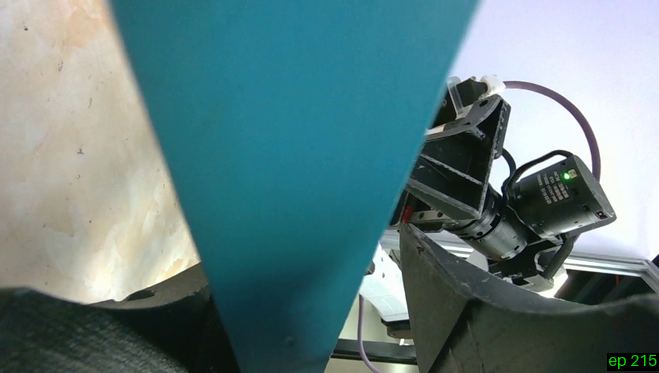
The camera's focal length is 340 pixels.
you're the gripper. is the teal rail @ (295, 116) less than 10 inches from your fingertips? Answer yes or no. yes
